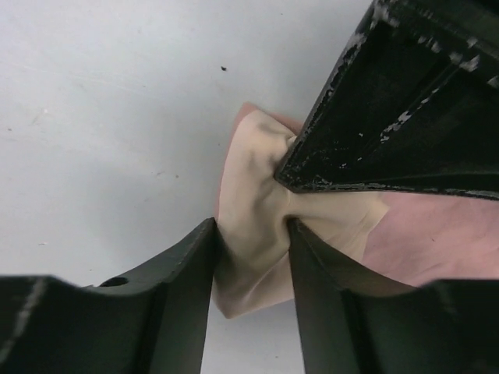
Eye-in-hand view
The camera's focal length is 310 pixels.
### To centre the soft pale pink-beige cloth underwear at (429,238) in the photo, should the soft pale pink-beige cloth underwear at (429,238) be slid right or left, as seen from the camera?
left

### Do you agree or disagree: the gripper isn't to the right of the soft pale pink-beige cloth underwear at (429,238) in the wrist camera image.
agree

